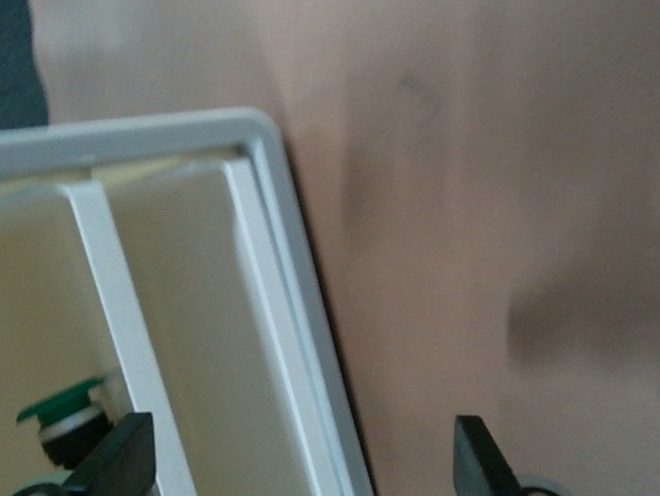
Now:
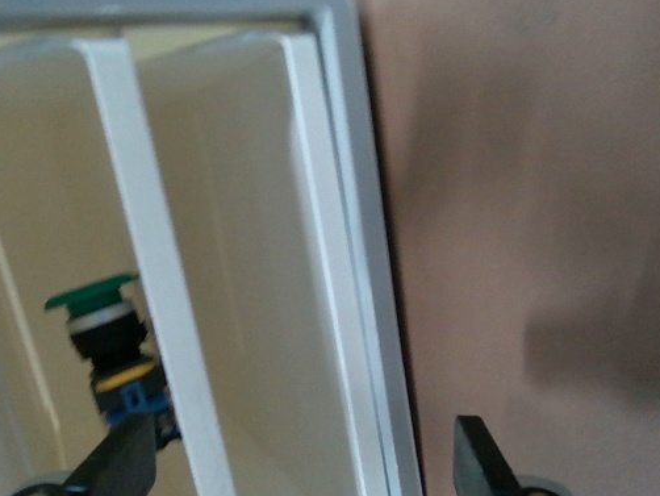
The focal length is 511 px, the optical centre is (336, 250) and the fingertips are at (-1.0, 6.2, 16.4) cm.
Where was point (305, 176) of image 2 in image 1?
[251, 269]
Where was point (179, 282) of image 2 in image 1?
[154, 374]
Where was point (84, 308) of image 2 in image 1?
[56, 416]
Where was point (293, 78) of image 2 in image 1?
[235, 193]
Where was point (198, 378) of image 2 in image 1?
[176, 458]
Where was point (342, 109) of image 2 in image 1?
[277, 214]
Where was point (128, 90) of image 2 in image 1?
[104, 217]
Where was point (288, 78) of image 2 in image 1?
[230, 194]
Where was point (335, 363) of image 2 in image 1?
[288, 410]
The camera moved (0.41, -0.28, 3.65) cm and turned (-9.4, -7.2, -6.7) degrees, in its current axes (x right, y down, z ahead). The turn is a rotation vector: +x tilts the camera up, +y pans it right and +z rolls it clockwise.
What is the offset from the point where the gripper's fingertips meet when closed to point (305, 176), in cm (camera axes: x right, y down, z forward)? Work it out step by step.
Same point in image 1: (251, 269)
Lens distortion: small
With the camera's turn undone = (251, 269) rotated by (9.4, 7.2, 6.7) degrees = (319, 179)
Disparity in x = 319 − 305 = 14 px
Pixels from centre = 319 − 336 = -17 px
Depth = (focal length × move right − pixels from centre × move ahead) ÷ disparity = (511 × 0.41 − (-17) × 3.65) ÷ 14 = (209.51 − (-62.05)) ÷ 14 = 271.56 ÷ 14 = 19.4 cm
Right of the camera = (x − centre x) × depth ÷ focal length = (305 − 336) × 19.4 ÷ 511 = -1.2 cm
Down from the camera = (y − centre y) × depth ÷ focal length = (176 − 250) × 19.4 ÷ 511 = -2.8 cm
From the fingertips = (right, down, depth) − fingertips = (-1.2, -2.8, 19.4) − (-1.0, 6.2, 16.4) = (-0.2, -9.0, 3.0) cm
Between the fingers? no
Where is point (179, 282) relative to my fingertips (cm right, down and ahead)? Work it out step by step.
Same point in image 1: (154, 374)
Lens distortion: small
With the camera's turn undone = (154, 374) rotated by (9.4, 7.2, 6.7) degrees = (219, 268)
Disparity in x = 219 − 179 = 40 px
Pixels from centre = 219 − 336 = -117 px
Depth = (focal length × move right − pixels from centre × move ahead) ÷ disparity = (511 × 0.41 − (-117) × 3.65) ÷ 40 = (209.51 − (-427.05)) ÷ 40 = 636.56 ÷ 40 = 15.9 cm
Right of the camera = (x − centre x) × depth ÷ focal length = (179 − 336) × 15.9 ÷ 511 = -4.9 cm
Down from the camera = (y − centre y) × depth ÷ focal length = (282 − 250) × 15.9 ÷ 511 = 1.0 cm
From the fingertips = (right, down, depth) − fingertips = (-4.9, 1.0, 15.9) − (-1.0, 6.2, 16.4) = (-3.9, -5.2, -0.5) cm
Between the fingers? no
